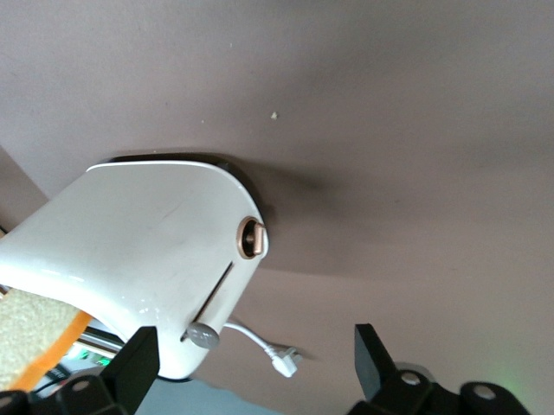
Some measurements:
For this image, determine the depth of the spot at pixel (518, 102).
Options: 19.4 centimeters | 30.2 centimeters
19.4 centimeters
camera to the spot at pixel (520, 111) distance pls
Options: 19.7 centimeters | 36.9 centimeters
19.7 centimeters
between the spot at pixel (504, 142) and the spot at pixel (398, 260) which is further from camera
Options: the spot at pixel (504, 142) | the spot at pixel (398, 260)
the spot at pixel (398, 260)
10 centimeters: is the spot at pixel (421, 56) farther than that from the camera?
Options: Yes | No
Yes
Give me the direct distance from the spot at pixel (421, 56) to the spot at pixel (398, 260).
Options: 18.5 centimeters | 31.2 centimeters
18.5 centimeters
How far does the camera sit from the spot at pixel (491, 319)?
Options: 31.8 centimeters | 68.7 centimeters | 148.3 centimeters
31.8 centimeters
